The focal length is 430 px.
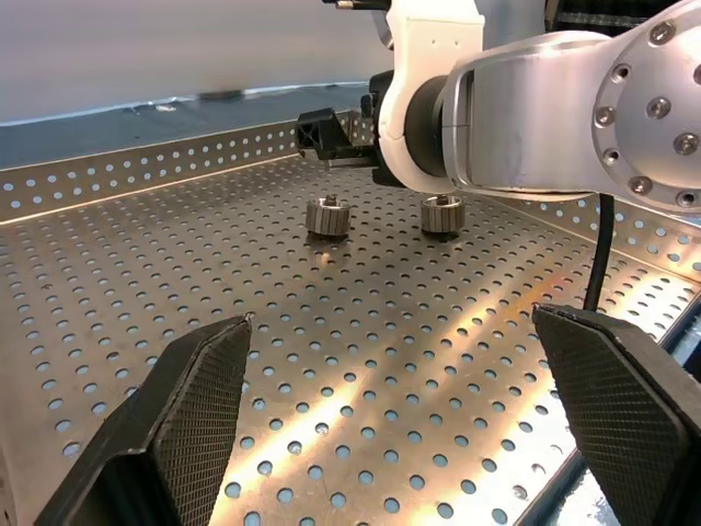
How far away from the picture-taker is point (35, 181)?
0.351 metres

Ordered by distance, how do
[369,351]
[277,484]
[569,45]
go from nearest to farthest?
[569,45]
[277,484]
[369,351]

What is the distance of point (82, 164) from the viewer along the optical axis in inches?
14.61

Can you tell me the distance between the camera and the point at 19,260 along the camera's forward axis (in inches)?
11.88

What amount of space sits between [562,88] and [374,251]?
216mm

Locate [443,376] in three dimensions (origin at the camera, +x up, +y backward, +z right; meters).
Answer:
(-0.062, -0.240, 0.051)

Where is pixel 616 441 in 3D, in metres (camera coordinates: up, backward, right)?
(-0.030, -0.074, 0.046)

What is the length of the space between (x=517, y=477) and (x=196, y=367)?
17.3 cm

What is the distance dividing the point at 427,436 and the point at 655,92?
0.165 meters

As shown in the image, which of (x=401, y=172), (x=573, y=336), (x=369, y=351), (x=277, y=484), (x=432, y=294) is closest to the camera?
(x=573, y=336)

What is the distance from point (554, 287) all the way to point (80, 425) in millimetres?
310

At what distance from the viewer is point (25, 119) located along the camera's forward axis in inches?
19.69

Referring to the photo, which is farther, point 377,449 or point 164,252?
point 164,252

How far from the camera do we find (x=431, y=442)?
205mm

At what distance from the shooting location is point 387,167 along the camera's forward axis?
0.742 ft

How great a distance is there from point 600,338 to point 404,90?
0.523 ft

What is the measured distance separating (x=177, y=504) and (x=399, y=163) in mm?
181

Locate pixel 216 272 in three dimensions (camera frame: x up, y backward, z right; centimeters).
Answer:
(-0.5, -30.7, -9.5)

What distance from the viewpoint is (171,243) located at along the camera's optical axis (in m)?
0.334

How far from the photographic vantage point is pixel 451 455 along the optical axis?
200mm

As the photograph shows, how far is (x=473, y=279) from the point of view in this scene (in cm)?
32.1

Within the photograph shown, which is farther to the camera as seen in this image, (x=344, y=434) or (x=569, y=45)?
(x=344, y=434)

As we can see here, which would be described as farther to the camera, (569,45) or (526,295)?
(526,295)
